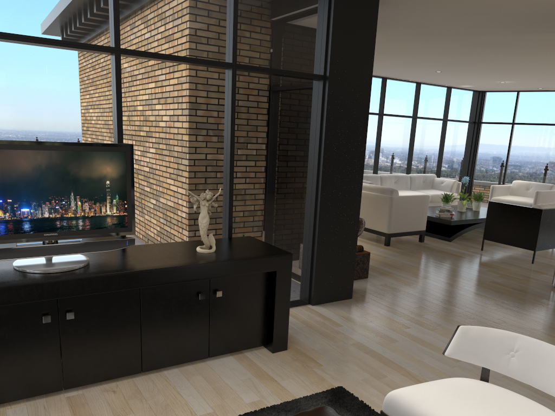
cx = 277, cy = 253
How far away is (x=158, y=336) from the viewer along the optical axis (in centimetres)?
305

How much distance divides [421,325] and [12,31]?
368cm

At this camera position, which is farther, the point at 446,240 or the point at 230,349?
the point at 446,240

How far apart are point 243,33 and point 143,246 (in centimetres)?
177

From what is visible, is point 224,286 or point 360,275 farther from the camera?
point 360,275

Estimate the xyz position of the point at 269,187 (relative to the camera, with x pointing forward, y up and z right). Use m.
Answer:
(4.06, 0.57, -0.07)

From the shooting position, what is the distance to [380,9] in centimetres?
452

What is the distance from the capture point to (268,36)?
373 centimetres

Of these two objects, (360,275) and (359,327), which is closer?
(359,327)

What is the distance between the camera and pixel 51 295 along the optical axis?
257cm

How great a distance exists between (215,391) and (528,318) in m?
3.13

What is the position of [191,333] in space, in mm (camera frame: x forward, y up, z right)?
(3177, -529, -570)

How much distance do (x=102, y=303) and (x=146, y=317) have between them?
0.29m

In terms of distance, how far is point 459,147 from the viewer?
441 inches

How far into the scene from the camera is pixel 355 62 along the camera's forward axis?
13.5 feet

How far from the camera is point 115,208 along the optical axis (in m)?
2.94

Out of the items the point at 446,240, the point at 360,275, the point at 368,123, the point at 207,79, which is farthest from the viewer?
the point at 368,123

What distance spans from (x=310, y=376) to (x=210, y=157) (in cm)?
180

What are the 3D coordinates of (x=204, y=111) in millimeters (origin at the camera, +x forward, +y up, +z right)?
(3598, 1072, -552)

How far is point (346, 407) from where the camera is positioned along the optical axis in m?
2.81

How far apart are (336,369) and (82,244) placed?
1848 millimetres

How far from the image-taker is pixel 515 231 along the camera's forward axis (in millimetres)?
6680

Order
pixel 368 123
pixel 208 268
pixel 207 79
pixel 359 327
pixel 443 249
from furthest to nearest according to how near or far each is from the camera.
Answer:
pixel 368 123, pixel 443 249, pixel 359 327, pixel 207 79, pixel 208 268
